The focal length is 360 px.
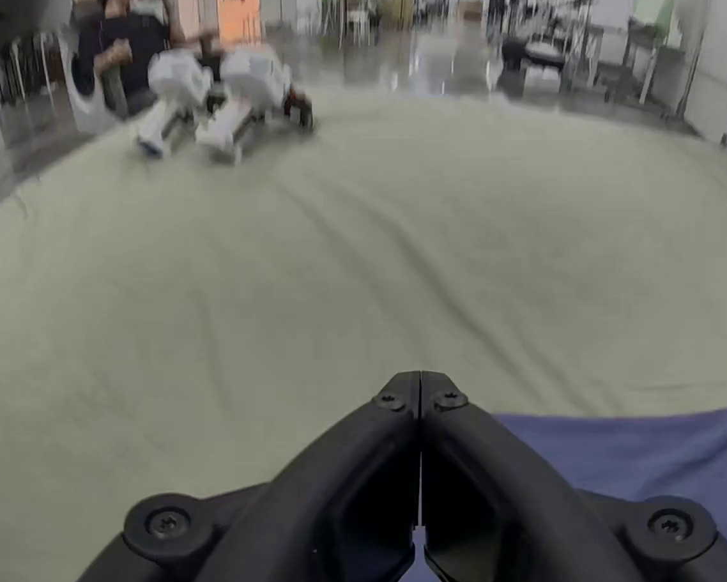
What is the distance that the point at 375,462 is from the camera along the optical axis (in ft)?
0.263

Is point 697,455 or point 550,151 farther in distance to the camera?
point 550,151

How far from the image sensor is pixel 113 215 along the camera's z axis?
397mm

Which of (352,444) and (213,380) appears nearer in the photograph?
(352,444)

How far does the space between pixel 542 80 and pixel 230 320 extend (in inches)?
131.49

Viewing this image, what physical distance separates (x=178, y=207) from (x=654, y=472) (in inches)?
20.30

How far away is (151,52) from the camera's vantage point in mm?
1131

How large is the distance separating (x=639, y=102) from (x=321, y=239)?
3.924 m

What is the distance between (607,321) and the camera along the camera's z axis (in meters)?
0.256

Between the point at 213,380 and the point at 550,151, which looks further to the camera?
the point at 550,151

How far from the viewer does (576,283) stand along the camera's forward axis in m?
0.289

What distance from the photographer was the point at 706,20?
1.421m

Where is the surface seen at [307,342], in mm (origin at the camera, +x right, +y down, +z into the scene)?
(-41, 38, 263)

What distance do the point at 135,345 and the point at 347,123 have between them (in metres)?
0.501

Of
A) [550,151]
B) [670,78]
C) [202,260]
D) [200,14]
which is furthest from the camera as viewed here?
[200,14]

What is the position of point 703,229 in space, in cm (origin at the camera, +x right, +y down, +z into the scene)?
(45.4, -5.9, 33.6)

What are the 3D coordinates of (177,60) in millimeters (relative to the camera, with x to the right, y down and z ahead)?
(-358, -389, 513)

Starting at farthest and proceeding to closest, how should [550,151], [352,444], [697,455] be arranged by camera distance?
[550,151] → [697,455] → [352,444]

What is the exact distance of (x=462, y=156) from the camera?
0.485 m

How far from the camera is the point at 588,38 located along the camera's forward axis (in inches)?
106.24

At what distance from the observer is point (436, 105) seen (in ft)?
2.200

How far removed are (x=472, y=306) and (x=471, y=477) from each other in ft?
0.713

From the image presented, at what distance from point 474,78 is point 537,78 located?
643 millimetres
